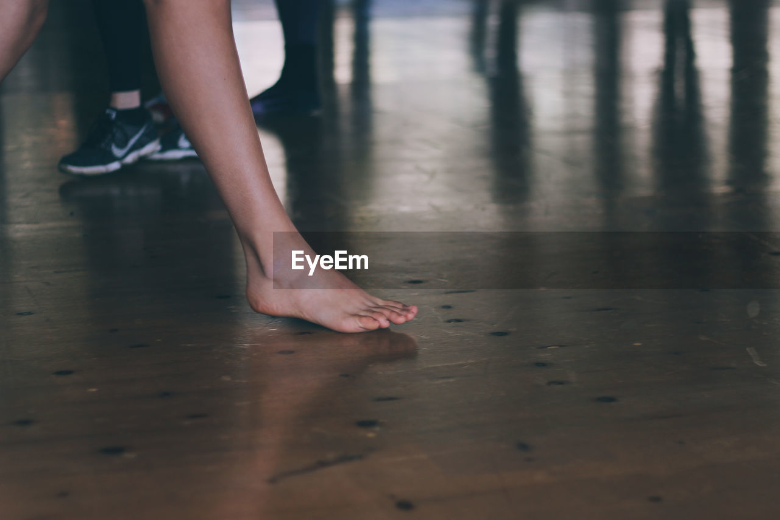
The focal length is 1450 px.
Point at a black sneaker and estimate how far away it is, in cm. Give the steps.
Location: (113, 144)
Edges: (60, 169), (153, 124)
Size in the image = √((153 − 60)² + (169 − 124)²) = 103 px
Physical size ≈ 20.0 cm
Distance from the camera = focal length × physical size / size in the image = 1450 × 20.0 / 103 = 281.6 cm
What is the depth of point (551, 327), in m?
1.922
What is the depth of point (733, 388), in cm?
174.2
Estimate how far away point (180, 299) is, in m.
2.031
